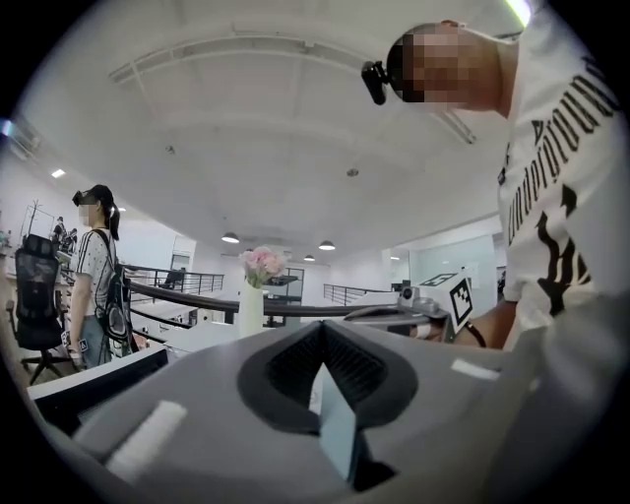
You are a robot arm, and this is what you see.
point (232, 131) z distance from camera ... 1.85 metres.
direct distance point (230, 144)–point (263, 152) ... 0.61 metres.
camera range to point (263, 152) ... 2.37 metres.
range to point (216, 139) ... 1.94 metres.
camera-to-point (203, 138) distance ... 1.86 metres.
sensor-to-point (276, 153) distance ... 2.41 metres.
